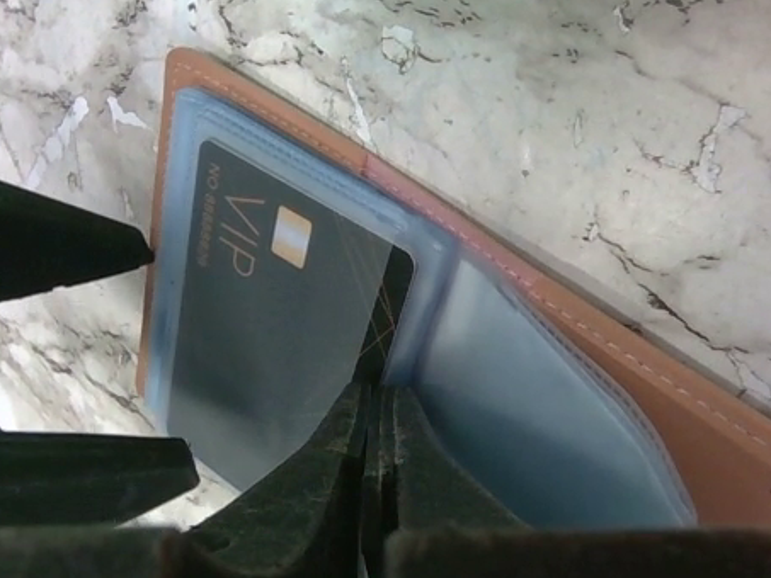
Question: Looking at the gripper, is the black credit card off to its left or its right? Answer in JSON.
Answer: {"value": "left"}

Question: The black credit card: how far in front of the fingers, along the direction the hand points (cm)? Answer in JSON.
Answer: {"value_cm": 2.4}

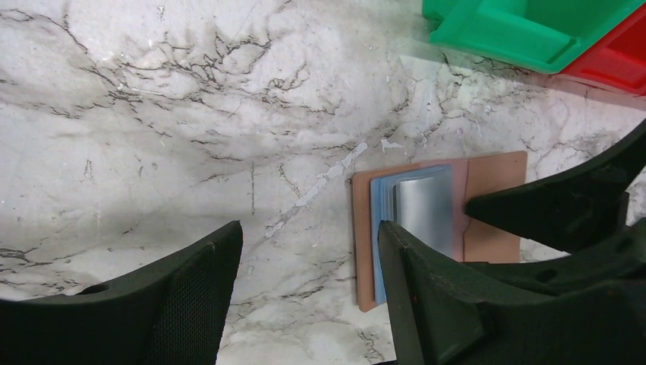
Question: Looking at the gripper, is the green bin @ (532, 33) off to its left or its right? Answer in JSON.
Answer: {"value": "right"}

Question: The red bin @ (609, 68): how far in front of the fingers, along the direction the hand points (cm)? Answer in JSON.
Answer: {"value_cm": 14.9}

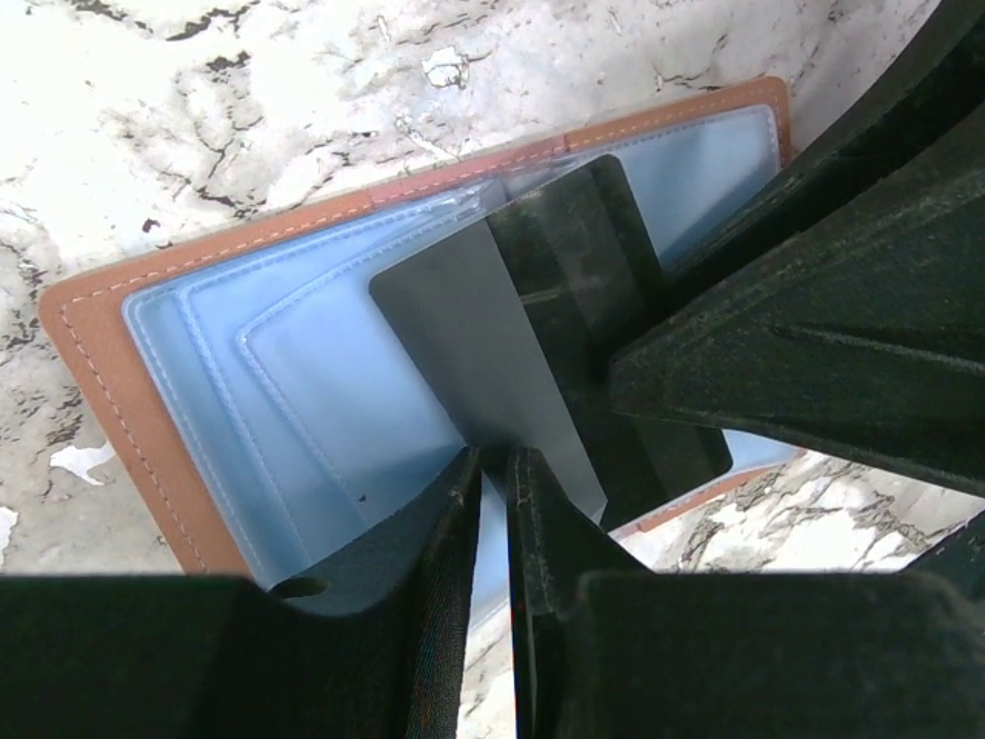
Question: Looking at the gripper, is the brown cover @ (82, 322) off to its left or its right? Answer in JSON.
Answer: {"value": "left"}

